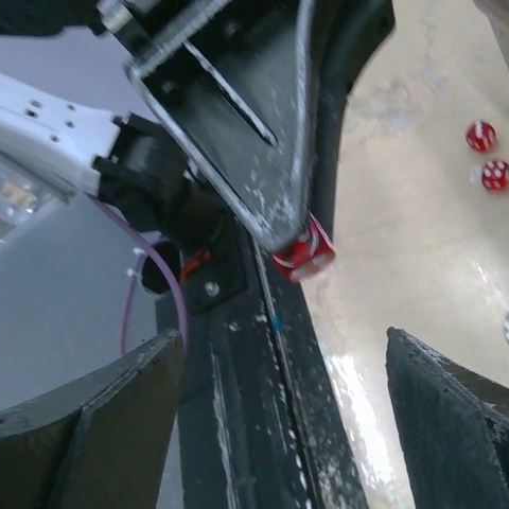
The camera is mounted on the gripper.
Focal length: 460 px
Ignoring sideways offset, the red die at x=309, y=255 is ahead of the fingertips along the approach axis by 0.016 meters.
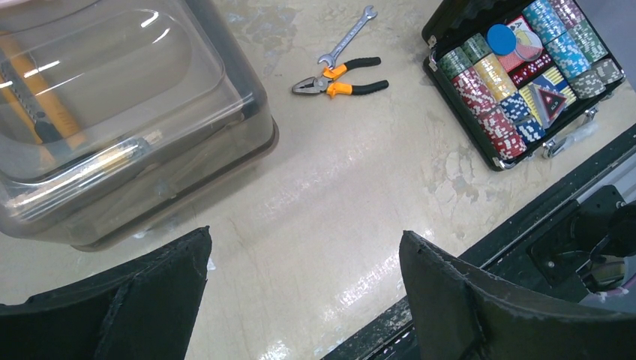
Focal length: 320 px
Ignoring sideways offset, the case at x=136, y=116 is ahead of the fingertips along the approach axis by 0.096 meters.
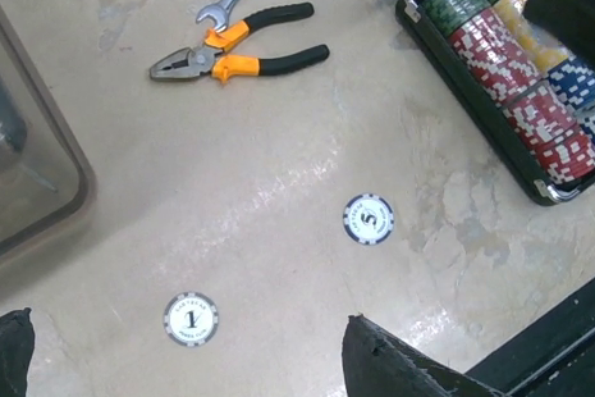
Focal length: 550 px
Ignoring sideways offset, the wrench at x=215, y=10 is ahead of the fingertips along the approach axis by 0.347 meters.
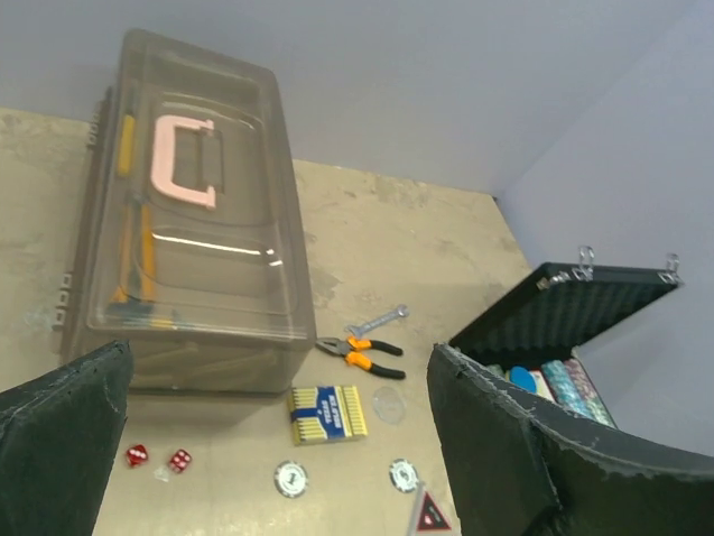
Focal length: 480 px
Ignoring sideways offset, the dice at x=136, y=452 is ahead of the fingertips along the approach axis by 0.105 meters.
